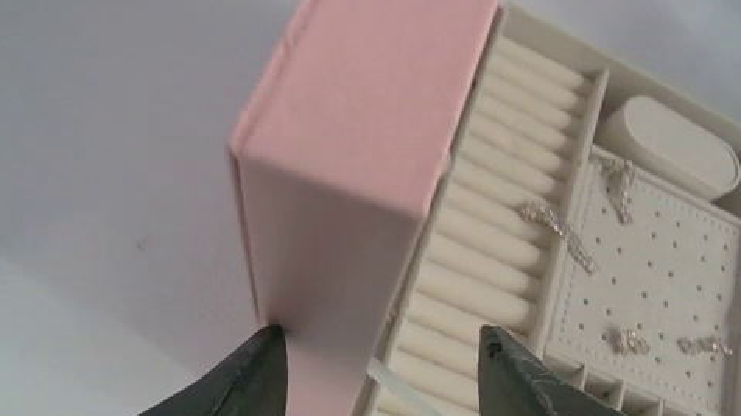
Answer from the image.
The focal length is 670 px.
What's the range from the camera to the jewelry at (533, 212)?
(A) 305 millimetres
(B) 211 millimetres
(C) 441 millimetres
A

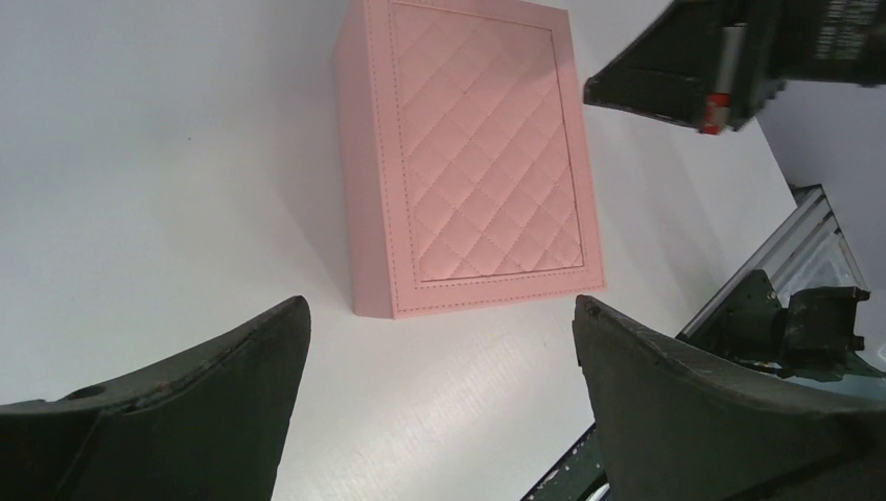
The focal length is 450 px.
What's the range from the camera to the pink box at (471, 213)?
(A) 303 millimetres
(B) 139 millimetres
A

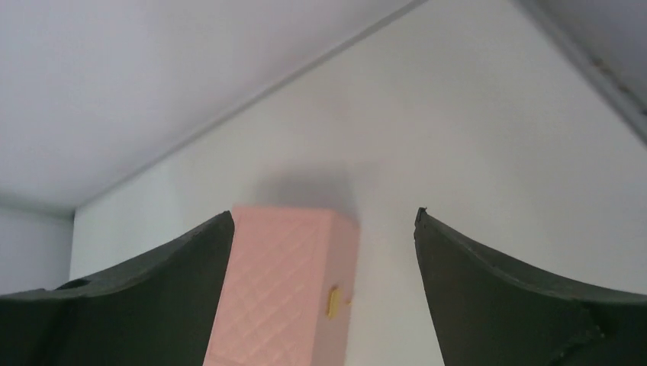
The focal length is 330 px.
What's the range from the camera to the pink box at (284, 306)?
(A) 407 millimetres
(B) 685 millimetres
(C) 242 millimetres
A

